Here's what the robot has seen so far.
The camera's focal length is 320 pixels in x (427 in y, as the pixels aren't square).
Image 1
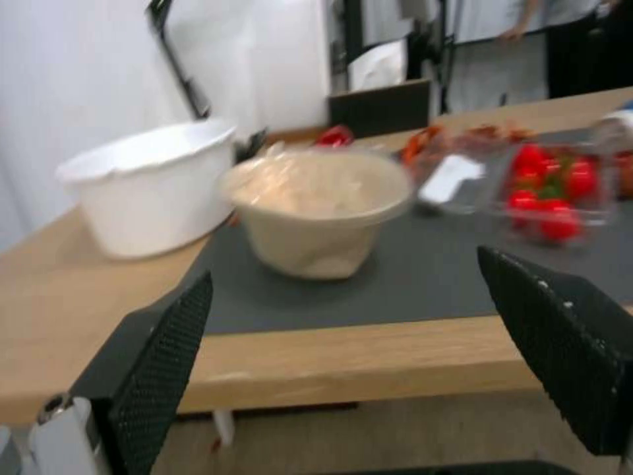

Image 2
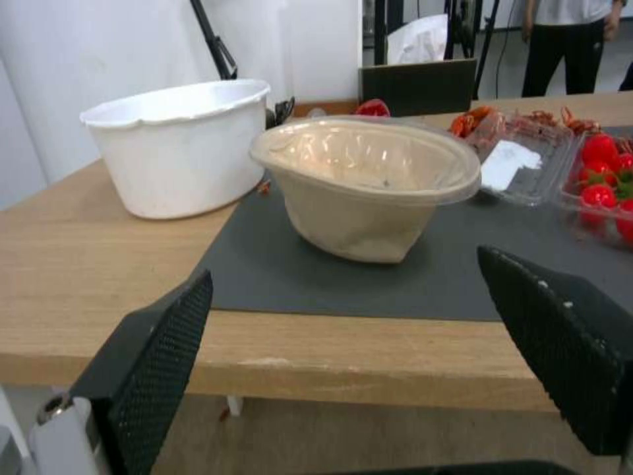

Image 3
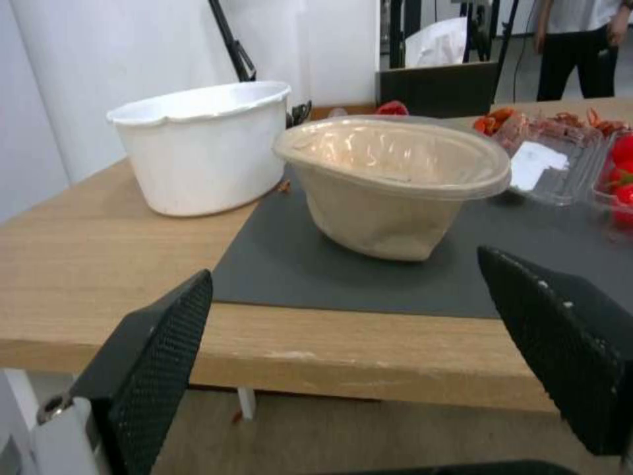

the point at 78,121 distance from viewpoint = 89.7 cm
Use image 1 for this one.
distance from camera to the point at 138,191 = 36.6 cm
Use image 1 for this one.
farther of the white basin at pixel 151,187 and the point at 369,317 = the white basin at pixel 151,187
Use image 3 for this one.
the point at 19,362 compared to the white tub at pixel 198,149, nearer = the point at 19,362
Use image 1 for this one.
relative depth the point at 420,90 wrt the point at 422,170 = 24.9 cm
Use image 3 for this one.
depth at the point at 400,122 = 33.6 cm
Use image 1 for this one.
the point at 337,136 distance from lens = 54.3 cm
